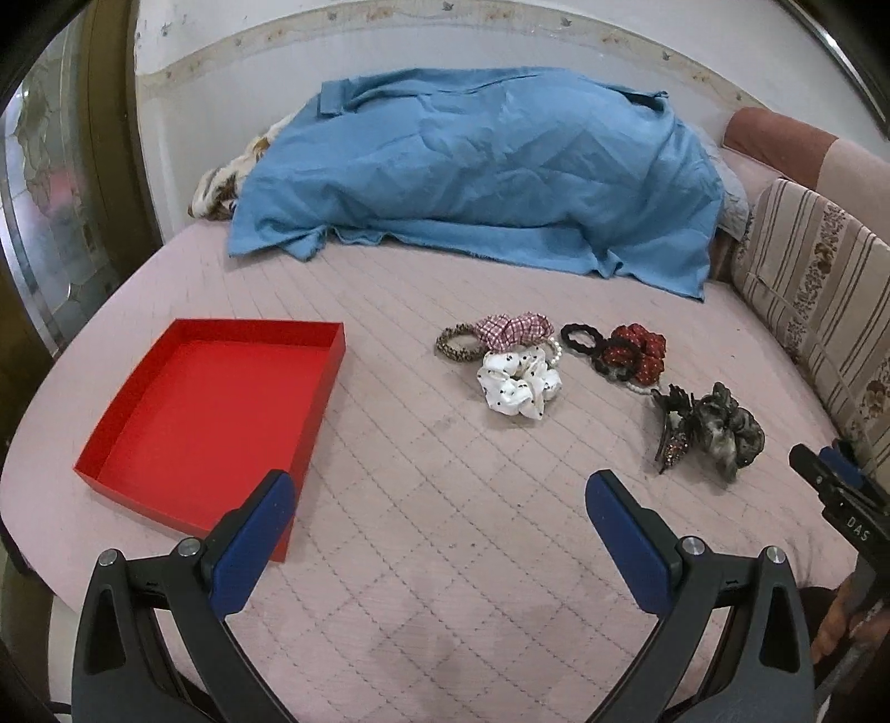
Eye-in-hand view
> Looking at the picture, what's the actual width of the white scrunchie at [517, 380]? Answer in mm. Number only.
72
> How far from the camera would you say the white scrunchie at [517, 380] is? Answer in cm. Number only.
31.5
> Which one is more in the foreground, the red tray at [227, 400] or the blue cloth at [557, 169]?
red tray
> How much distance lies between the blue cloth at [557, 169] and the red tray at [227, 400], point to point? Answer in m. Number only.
0.590
